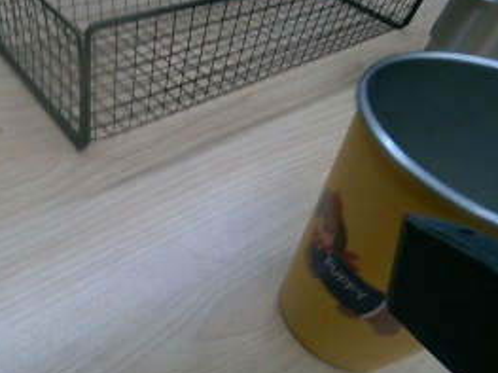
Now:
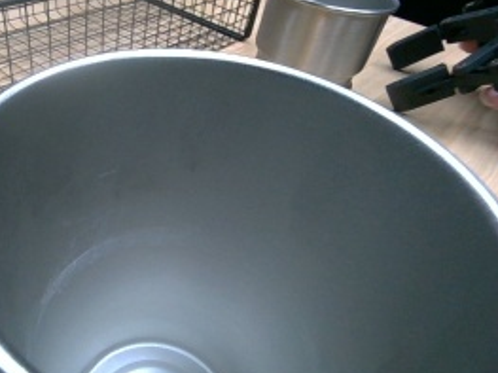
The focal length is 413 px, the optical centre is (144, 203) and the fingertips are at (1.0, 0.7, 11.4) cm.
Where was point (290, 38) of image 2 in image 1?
[468, 34]
